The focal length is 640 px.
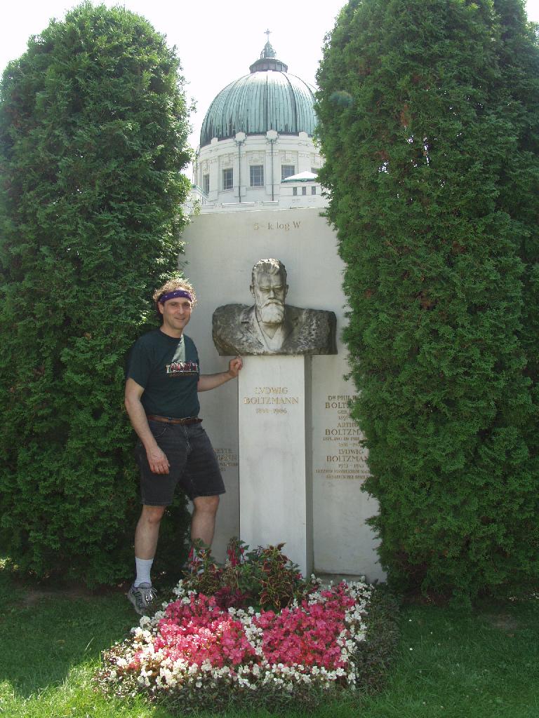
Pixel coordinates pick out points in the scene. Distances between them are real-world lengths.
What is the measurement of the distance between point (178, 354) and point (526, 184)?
268 centimetres

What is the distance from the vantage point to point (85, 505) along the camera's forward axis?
483cm

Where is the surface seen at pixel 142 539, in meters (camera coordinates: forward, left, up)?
(4.75, 0.94, -1.33)

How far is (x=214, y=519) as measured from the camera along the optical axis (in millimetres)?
5023

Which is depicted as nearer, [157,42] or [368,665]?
[368,665]

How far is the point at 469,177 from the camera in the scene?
421 cm

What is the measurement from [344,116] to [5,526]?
395cm

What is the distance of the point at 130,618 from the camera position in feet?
15.2

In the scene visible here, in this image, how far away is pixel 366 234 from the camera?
176 inches

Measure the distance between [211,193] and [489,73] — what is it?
46.8 meters

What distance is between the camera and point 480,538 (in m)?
4.38

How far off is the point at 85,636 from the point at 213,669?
1173 mm

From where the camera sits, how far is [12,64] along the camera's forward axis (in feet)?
16.8

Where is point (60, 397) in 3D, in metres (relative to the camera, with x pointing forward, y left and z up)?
(4.79, 1.56, -0.29)

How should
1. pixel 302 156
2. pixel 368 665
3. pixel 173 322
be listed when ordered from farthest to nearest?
pixel 302 156 > pixel 173 322 > pixel 368 665

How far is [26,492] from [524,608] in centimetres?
375

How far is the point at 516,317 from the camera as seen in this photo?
13.7ft

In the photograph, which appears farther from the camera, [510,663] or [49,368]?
[49,368]

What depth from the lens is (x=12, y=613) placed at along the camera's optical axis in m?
4.77

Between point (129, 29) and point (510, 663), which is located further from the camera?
point (129, 29)

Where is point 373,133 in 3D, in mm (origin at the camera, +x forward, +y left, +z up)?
(4516, -727, 1584)

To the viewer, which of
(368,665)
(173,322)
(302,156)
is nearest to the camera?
(368,665)

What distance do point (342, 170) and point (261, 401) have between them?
1886 mm
